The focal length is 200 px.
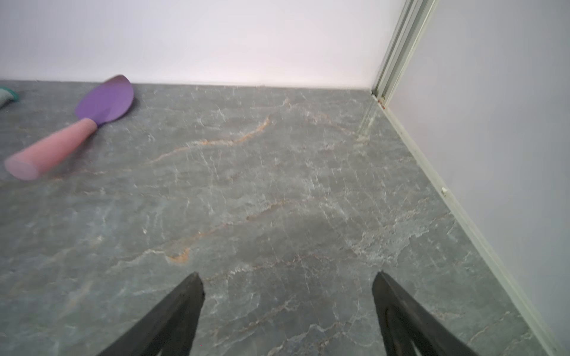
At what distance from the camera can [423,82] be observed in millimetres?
342

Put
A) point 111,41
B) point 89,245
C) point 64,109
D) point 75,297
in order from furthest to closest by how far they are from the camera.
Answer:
point 111,41 → point 64,109 → point 89,245 → point 75,297

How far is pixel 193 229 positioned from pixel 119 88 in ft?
0.89

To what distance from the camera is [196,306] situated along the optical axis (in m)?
0.09

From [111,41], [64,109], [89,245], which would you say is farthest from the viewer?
[111,41]

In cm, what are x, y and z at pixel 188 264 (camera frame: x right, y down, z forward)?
(-8.7, 7.6, 17.8)

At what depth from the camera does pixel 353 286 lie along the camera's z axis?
17.8cm

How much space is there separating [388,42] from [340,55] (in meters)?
0.09

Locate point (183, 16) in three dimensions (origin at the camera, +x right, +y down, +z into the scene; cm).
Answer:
(-16.7, -23.6, 32.2)

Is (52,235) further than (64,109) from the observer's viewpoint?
No

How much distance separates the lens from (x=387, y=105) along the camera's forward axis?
0.41m

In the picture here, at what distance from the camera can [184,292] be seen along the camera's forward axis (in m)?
0.08

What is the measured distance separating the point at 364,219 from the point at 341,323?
3.86 inches

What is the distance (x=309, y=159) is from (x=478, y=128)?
0.22 m

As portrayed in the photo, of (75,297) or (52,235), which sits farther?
(52,235)

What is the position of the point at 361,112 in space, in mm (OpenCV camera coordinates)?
(132, -99, 354)

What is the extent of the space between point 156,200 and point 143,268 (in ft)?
0.22

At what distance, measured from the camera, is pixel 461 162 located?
27.5 cm

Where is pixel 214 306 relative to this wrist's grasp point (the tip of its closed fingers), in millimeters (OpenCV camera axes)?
(-59, 49, 66)

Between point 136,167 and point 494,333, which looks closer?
point 494,333

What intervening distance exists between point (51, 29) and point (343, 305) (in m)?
0.54

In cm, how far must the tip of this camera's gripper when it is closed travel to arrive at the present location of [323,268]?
10.2

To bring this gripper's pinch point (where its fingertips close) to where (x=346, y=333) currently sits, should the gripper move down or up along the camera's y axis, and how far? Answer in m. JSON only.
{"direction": "down", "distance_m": 0.067}

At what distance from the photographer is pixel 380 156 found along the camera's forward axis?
0.29 m

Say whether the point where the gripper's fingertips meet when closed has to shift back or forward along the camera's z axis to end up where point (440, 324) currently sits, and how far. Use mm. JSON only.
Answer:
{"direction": "back", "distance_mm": 31}

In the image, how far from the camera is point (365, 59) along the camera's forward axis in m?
0.40

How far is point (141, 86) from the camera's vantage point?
13.66 inches
